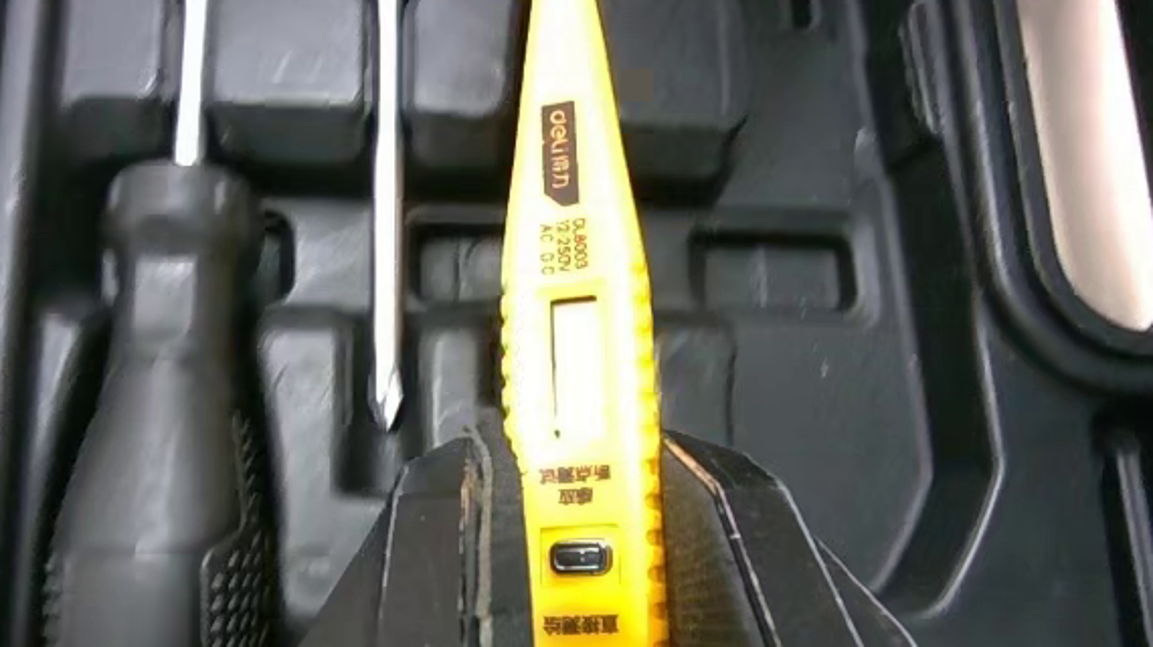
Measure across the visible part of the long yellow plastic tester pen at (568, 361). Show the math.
Actual span ≈ 1.8 cm
Endpoints: (504, 366), (651, 356)
Span in the image = √((651 − 504)² + (366 − 356)²) = 147 px
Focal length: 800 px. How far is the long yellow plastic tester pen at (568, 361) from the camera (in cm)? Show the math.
Distance from the camera = focal length × actual span ÷ span in the image = 800 × 1.8 ÷ 147 = 9.8 cm
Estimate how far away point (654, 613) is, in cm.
8.8
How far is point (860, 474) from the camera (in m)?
0.120
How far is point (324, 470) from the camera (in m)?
0.105
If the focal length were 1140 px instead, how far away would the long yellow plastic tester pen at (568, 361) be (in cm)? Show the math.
Distance from the camera = focal length × actual span ÷ span in the image = 1140 × 1.8 ÷ 147 = 14.0 cm
